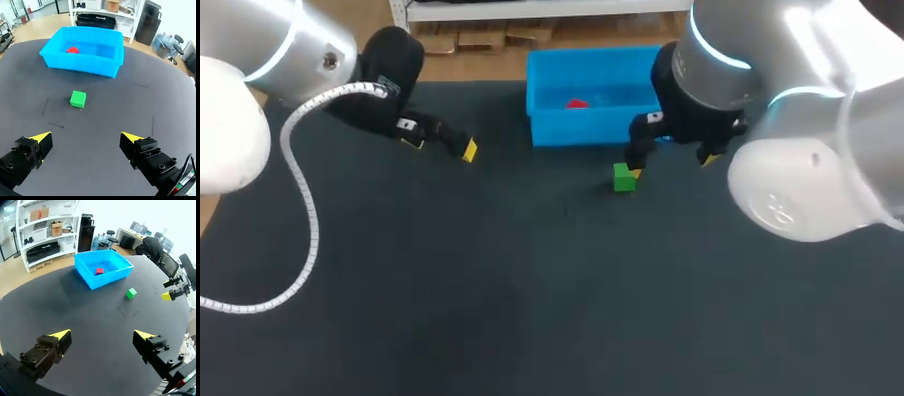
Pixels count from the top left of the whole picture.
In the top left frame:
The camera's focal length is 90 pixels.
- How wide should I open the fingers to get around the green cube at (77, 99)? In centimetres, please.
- 3.5 centimetres
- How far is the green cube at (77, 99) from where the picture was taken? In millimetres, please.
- 213 millimetres
